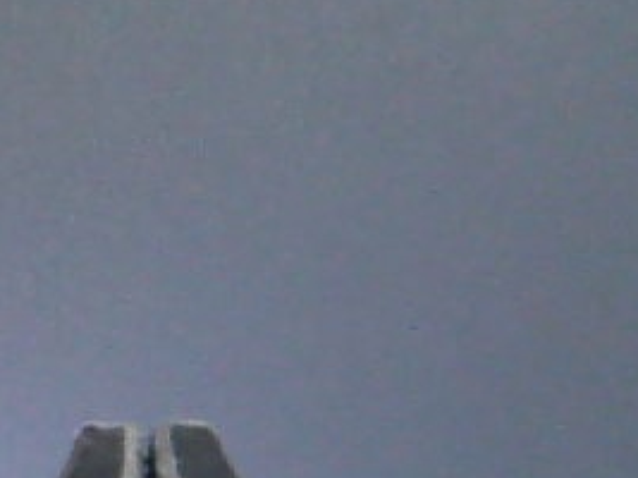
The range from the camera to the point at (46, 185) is 19.2 in.
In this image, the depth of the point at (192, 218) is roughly 19.7 in.
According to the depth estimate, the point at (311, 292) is 20.4 in from the camera.
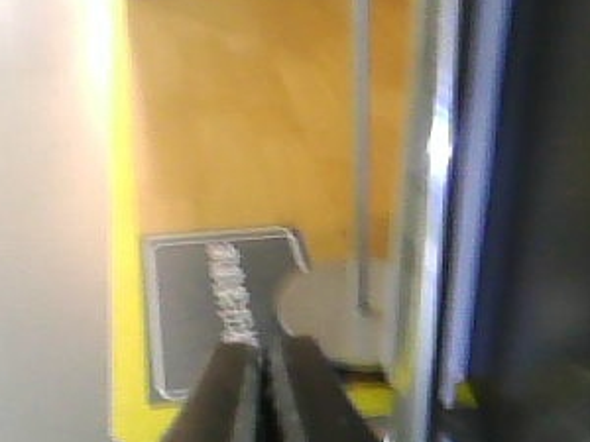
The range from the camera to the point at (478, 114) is 44.5 in.
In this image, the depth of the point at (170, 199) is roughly 72.6 in.
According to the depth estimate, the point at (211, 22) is 98.3 in from the camera.
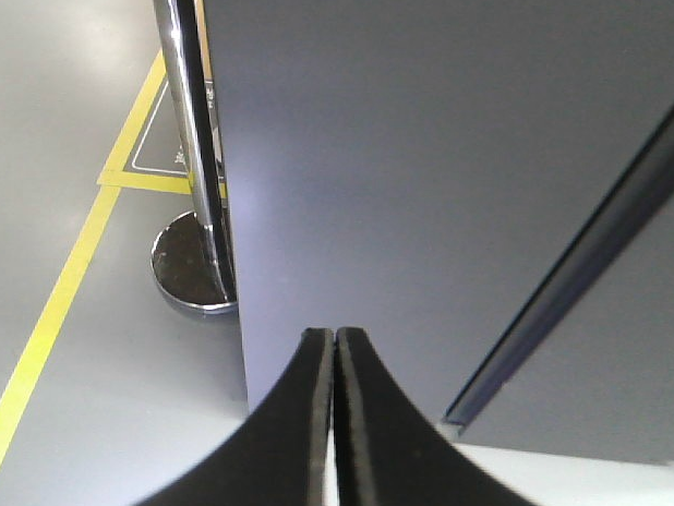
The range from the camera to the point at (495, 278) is 25.4 in.
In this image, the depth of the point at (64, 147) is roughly 62.3 in.
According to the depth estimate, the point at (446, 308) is 27.8 in from the camera.
